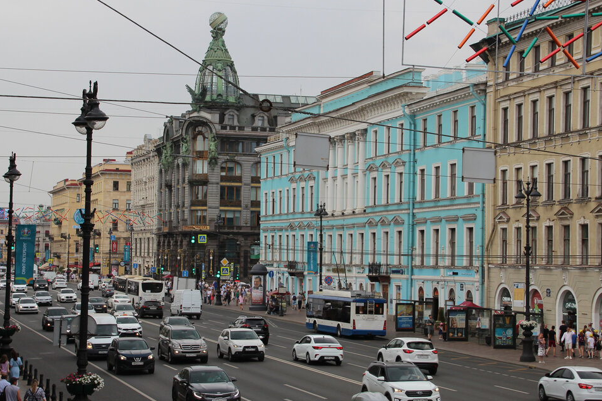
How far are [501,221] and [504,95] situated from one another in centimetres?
810

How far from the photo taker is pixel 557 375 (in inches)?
1076

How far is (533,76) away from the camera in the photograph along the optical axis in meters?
51.8

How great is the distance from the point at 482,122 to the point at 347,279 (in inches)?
978

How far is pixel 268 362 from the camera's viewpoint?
125 ft

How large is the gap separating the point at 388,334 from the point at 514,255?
31.9 ft

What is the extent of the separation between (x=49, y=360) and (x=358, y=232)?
42.6 meters

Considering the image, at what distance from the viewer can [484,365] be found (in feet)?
130

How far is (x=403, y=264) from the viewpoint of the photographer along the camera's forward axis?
225ft

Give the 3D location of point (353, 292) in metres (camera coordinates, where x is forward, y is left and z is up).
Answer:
(53.37, -3.25, -5.67)

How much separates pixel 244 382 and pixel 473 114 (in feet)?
113

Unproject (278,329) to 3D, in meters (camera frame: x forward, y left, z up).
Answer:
(60.47, 1.55, -9.04)

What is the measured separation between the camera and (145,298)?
253ft

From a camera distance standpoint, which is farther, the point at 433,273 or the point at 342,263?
the point at 342,263

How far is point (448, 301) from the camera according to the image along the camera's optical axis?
6178 cm

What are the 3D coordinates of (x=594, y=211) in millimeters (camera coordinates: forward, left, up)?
(46752, -15880, -582)

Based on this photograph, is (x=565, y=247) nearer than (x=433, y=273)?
Yes

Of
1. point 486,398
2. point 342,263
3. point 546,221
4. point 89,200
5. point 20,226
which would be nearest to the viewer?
point 89,200

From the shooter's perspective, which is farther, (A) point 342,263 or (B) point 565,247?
(A) point 342,263

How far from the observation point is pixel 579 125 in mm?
48485

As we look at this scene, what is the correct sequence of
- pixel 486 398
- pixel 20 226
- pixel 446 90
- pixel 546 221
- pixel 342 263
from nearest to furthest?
1. pixel 486 398
2. pixel 20 226
3. pixel 546 221
4. pixel 446 90
5. pixel 342 263

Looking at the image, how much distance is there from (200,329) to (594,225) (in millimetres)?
25028
